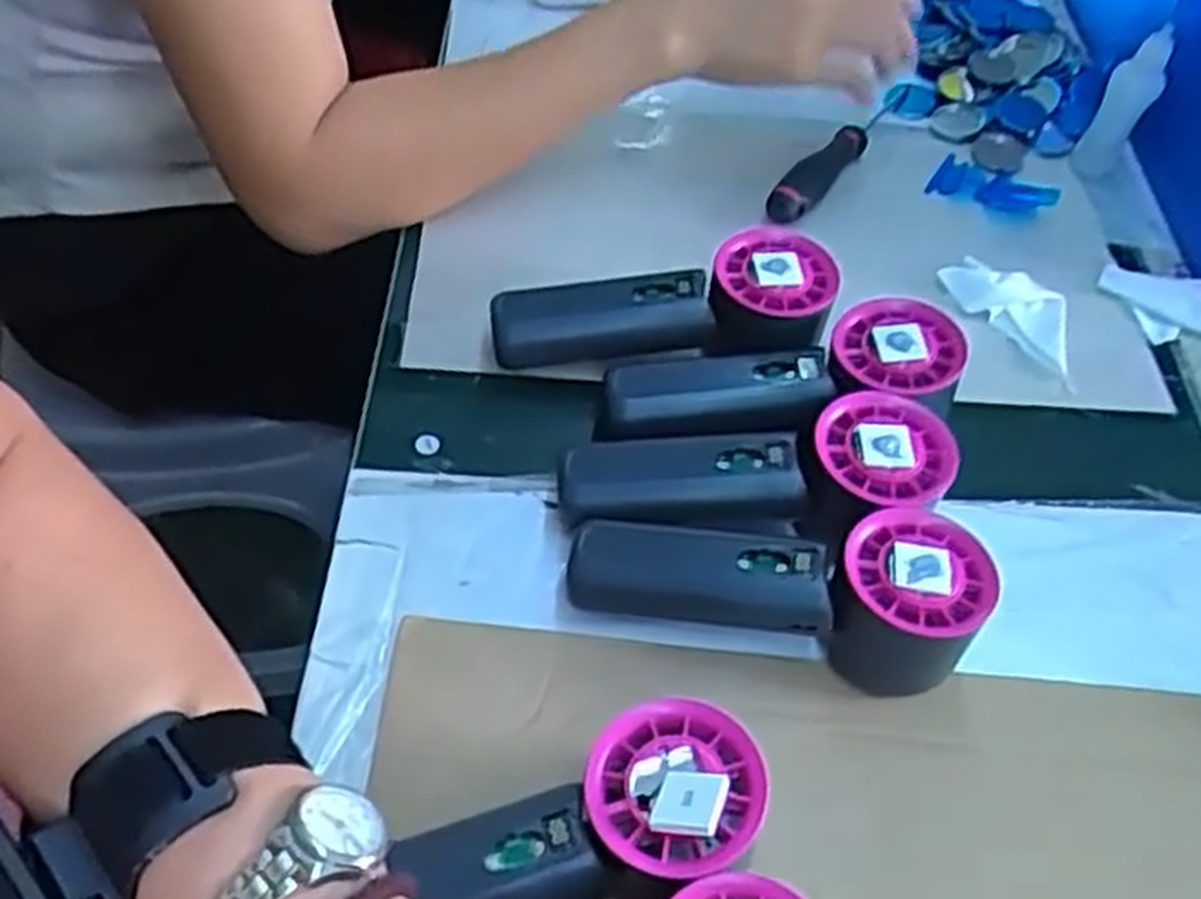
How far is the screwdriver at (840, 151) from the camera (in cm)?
62.3
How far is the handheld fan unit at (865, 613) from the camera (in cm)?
42.6
